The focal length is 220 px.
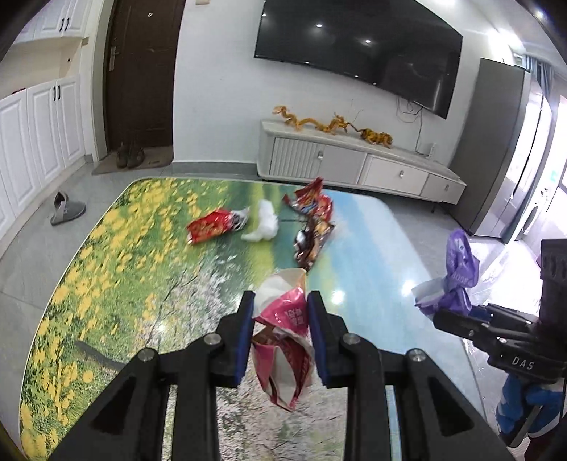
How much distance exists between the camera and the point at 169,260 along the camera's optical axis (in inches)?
10.43

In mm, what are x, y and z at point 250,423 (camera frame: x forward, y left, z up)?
(136, 28, -164)

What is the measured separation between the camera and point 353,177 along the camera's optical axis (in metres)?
1.360

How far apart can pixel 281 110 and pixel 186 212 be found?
1048mm

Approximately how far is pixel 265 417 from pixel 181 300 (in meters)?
0.153

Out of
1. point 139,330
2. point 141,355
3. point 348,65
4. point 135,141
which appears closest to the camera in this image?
point 141,355

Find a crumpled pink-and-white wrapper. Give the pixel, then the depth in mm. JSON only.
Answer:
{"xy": [285, 342], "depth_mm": 101}

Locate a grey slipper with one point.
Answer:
[66,210]

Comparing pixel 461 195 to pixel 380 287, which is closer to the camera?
pixel 380 287

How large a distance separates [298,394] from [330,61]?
4.962 ft

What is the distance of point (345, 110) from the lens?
4.393 feet

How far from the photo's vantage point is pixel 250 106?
1.255 m

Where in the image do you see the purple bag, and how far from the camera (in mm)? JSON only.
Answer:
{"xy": [456, 274], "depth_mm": 139}

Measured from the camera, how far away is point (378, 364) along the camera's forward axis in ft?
0.198

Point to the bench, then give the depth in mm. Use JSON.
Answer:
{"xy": [148, 248], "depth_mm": 273}

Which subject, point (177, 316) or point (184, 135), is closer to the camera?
point (177, 316)

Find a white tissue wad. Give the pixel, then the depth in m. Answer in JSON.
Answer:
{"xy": [264, 221], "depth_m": 0.317}

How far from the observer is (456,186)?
1506 mm

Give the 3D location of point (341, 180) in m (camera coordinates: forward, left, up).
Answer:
(1.361, -0.370, 0.322)

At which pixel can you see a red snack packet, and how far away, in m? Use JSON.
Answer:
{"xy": [209, 230], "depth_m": 0.297}

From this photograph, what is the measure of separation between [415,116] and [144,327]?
1988mm

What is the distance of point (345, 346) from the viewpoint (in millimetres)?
70

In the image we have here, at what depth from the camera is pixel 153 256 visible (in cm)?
26.4
